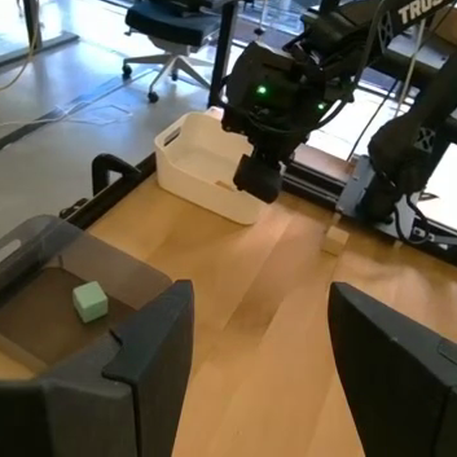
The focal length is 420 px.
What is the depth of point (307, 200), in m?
0.74
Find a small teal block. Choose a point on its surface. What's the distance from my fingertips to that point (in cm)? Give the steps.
Where the fingertips would meet: pixel (264, 302), depth ≈ 11.0 cm
Small teal block: pixel (87, 294), depth ≈ 48.6 cm
Ahead = object depth - fingertip depth = 48.6 - 11.0 = 37.6 cm
Right of the fingertips ≈ -17.0 cm
Down from the fingertips ≈ 5.6 cm
Straight-line distance = √(ahead² + right² + down²) = √(37.6² + (-17.0)² + 5.6²) = 41.6 cm
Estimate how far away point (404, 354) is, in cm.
6.8
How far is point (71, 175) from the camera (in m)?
2.06
